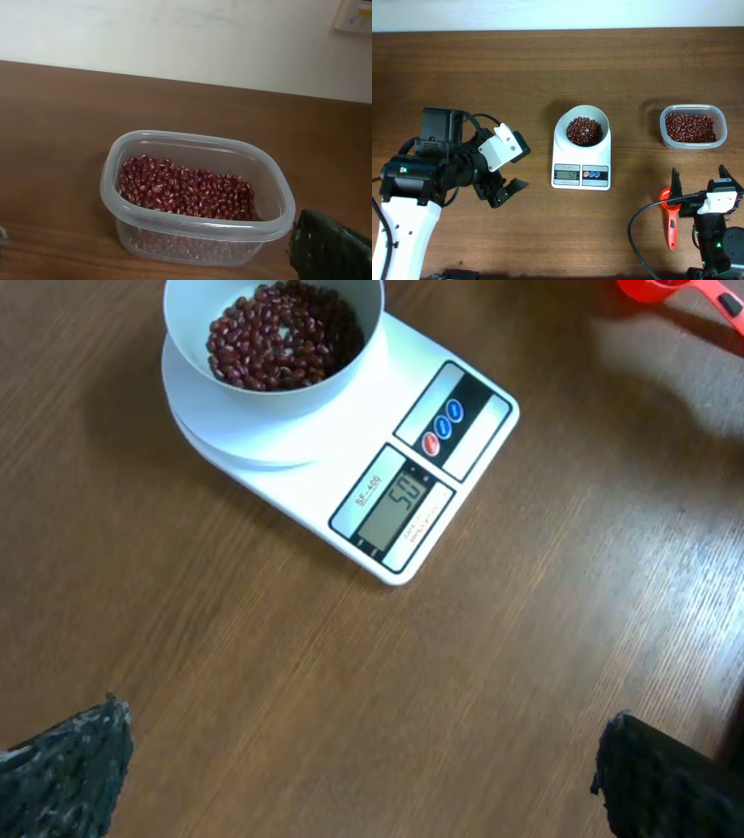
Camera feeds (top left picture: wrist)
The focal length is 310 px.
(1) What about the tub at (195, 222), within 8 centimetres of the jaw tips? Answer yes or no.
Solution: No
